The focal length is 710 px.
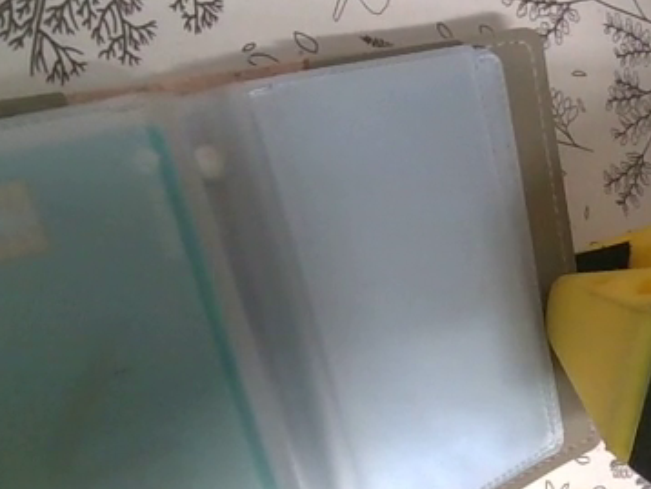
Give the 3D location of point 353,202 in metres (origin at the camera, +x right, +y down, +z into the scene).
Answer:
(0.006, -0.008, 0.138)

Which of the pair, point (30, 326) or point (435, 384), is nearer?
point (30, 326)

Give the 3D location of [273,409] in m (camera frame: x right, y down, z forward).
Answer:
(-0.009, 0.030, 0.128)

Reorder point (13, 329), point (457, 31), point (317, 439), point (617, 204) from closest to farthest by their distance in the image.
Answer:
point (13, 329) < point (317, 439) < point (457, 31) < point (617, 204)

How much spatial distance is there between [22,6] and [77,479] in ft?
0.250

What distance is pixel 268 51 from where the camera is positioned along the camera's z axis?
0.142 m

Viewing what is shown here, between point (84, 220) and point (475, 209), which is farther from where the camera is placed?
point (475, 209)

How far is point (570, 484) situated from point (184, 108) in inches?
5.05

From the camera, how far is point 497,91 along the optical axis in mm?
155

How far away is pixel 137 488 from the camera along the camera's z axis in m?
0.117

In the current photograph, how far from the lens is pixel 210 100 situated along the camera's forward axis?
131mm

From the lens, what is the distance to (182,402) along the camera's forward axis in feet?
0.395

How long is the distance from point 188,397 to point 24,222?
0.121ft

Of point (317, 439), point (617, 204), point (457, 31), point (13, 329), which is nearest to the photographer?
point (13, 329)

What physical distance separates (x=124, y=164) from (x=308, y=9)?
0.052 meters

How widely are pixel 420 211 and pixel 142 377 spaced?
6.2cm

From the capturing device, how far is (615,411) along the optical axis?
0.434 ft

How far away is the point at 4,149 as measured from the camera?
0.365 feet

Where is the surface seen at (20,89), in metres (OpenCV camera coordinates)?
(-0.049, -0.025, 0.123)

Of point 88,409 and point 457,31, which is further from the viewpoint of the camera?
point 457,31

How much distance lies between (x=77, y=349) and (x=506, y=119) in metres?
0.100

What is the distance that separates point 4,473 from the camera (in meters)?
0.109

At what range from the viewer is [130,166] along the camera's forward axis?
0.393 feet
